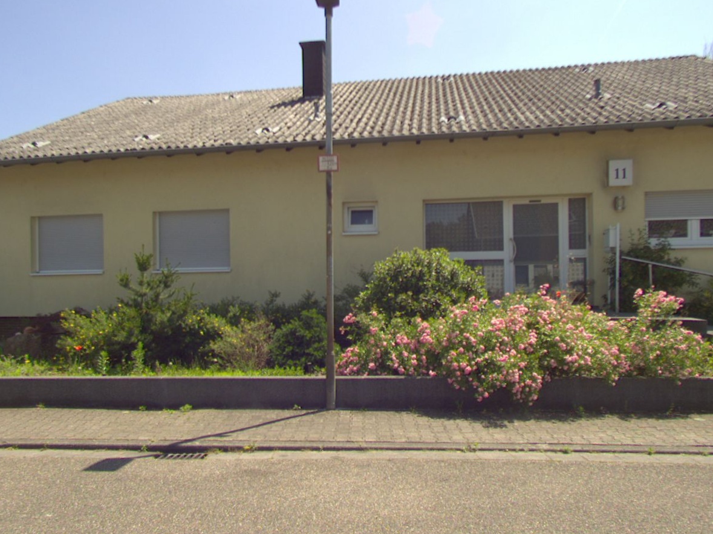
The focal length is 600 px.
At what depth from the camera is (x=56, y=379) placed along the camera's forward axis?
26.7ft

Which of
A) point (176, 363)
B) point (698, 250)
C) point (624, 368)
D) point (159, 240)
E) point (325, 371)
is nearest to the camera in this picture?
point (624, 368)

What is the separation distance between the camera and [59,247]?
40.5ft

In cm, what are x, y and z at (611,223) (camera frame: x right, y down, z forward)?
(441, -74, 1085)

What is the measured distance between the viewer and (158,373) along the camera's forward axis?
828 cm

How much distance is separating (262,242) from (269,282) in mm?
758

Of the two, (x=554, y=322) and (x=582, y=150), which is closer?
(x=554, y=322)

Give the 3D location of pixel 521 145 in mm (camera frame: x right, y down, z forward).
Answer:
(2938, -2110, 11101)

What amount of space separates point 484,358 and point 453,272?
6.28 feet

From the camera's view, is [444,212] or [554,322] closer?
[554,322]

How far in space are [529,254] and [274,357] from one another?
5466 millimetres

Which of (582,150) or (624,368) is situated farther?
(582,150)

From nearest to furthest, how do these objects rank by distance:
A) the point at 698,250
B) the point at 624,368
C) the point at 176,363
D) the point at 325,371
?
the point at 624,368 → the point at 325,371 → the point at 176,363 → the point at 698,250

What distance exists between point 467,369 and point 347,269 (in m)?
4.68

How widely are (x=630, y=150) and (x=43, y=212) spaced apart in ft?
37.4

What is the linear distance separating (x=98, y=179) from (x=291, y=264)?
4.44 m

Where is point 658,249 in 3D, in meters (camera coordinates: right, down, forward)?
(4.97, -0.28, 10.37)

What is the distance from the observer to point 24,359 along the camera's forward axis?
9975 millimetres

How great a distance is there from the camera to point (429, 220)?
11707 millimetres

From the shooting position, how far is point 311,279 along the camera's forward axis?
11.5m

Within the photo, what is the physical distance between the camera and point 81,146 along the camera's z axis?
1191 cm

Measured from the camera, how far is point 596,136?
10.9 meters

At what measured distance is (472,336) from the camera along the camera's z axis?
7.17m
